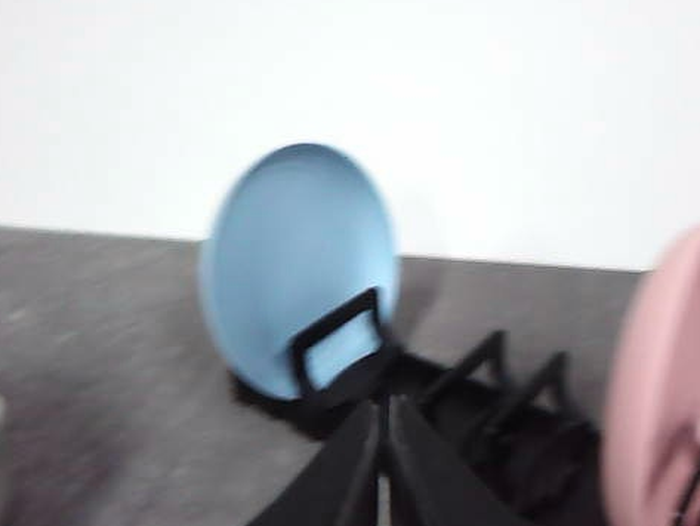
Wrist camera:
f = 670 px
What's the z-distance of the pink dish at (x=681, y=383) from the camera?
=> Roughly 40.7 cm.
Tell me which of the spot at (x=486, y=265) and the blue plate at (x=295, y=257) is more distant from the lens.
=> The spot at (x=486, y=265).
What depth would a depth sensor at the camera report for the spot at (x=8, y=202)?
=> Roughly 91.7 cm.
